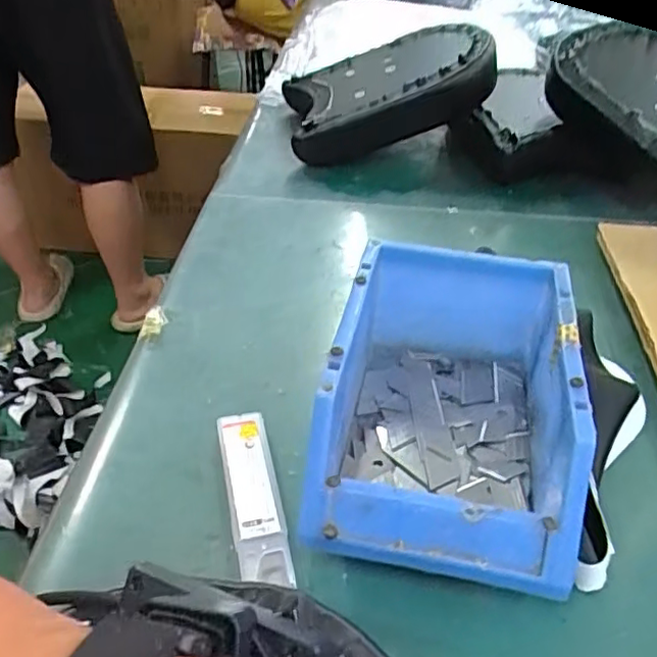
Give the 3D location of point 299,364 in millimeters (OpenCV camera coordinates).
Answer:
(-18, 22, 401)

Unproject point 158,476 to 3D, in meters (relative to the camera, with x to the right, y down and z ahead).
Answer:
(-0.090, 0.078, 0.341)

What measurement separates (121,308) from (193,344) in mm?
1053

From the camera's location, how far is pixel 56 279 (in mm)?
1562

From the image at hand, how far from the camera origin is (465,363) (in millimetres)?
409

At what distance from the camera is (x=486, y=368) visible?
40.7 cm

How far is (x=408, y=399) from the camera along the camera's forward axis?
38.1cm

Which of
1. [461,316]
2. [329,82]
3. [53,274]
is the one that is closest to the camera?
[461,316]

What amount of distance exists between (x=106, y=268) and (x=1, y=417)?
406mm

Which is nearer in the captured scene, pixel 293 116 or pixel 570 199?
pixel 570 199

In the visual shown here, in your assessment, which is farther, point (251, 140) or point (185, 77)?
point (185, 77)

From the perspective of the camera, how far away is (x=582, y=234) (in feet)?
1.822

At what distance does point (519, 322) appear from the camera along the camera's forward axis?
393 mm

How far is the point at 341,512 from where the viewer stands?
279 millimetres

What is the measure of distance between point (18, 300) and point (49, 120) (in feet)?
1.490

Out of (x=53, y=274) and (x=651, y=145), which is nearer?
(x=651, y=145)

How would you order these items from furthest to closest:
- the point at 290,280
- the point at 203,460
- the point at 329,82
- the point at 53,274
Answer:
1. the point at 53,274
2. the point at 329,82
3. the point at 290,280
4. the point at 203,460

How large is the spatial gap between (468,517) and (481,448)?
0.082 m

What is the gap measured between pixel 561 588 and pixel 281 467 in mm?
152

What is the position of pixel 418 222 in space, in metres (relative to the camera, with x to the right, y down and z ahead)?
(0.079, -0.092, 0.563)

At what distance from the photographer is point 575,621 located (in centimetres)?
28.1

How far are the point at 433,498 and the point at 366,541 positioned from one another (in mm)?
34

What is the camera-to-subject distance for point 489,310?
0.396 metres
